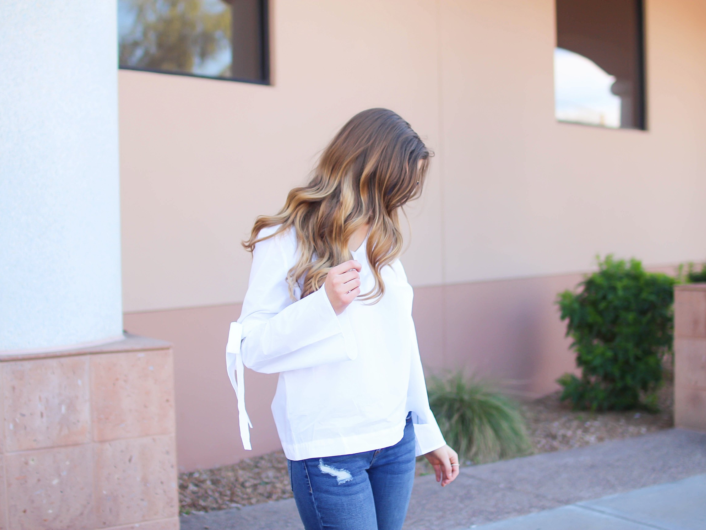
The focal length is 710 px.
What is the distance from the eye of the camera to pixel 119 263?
3161 mm

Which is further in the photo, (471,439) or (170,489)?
(471,439)

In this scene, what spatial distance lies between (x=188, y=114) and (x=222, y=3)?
3.33ft

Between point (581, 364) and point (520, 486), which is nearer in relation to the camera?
point (520, 486)

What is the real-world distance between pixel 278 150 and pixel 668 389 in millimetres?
4678

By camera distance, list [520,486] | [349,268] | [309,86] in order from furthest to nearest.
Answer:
[309,86], [520,486], [349,268]

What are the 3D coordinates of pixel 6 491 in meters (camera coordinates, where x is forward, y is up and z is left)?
(2.68, -0.85, 1.30)

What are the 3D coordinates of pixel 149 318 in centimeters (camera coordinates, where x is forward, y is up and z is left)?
(475, -36, 136)

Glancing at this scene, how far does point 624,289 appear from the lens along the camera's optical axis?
6187mm

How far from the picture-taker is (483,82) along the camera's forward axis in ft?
21.8

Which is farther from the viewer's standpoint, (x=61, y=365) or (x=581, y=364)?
(x=581, y=364)

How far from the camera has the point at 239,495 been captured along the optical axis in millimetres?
4369

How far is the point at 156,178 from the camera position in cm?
477

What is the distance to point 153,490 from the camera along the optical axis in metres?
2.93

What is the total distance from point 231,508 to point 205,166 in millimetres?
2298

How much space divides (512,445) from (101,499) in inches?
124

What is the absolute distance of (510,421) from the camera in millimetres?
5172

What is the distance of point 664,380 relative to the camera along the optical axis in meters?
6.29

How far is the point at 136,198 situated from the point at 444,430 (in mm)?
2632

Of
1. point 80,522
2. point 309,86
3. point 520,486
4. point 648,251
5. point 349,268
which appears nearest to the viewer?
point 349,268

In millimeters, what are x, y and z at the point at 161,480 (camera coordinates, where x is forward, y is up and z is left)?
(2947, -893, 794)

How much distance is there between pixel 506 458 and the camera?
5.06 metres

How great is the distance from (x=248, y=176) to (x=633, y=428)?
3713 millimetres
